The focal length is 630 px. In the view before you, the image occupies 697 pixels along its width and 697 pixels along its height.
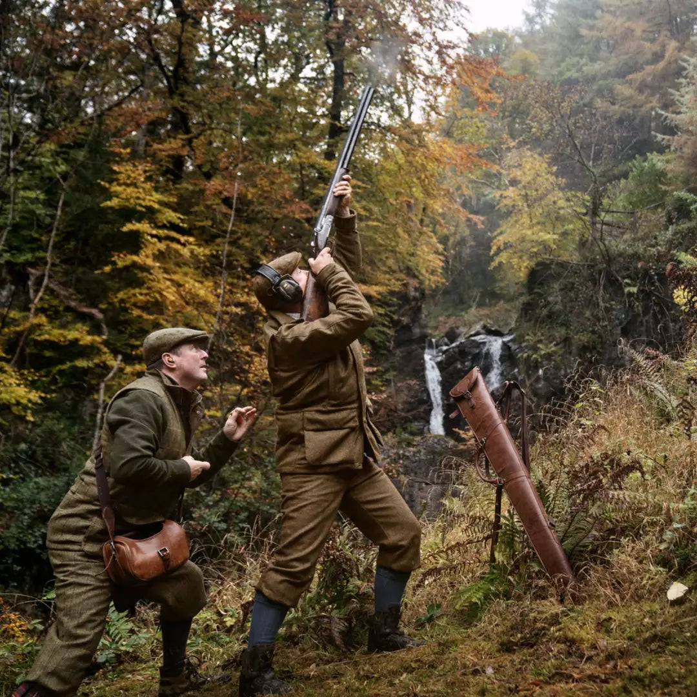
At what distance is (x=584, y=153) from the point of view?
2636cm

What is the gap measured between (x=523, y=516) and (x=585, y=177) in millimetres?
26746

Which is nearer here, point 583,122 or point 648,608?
point 648,608

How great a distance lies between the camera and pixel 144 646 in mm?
4715

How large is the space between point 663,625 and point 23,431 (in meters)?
11.1

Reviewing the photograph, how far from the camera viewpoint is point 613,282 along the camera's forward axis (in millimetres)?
14398

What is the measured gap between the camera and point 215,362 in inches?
401

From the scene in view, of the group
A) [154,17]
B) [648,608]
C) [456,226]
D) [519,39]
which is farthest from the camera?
[519,39]

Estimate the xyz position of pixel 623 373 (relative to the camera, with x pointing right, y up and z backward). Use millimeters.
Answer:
(3290, -298, -7531)

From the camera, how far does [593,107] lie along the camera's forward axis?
26531 mm

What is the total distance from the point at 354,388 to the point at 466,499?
349cm

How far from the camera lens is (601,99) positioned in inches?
1040

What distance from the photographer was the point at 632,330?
13.5m

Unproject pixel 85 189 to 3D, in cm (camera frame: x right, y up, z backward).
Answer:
(-557, 337, -1331)

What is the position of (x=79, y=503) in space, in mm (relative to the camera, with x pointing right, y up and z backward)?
(-1344, -774, -3135)

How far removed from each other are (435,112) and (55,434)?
31.2ft

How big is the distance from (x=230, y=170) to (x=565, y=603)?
8.98m

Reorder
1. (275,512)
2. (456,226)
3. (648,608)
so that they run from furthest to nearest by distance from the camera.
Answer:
(456,226)
(275,512)
(648,608)

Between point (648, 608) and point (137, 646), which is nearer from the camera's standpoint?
point (648, 608)

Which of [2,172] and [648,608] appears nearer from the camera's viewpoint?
[648,608]

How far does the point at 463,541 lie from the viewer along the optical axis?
4941 millimetres

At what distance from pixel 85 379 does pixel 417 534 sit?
1108 centimetres

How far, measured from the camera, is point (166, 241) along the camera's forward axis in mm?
10984
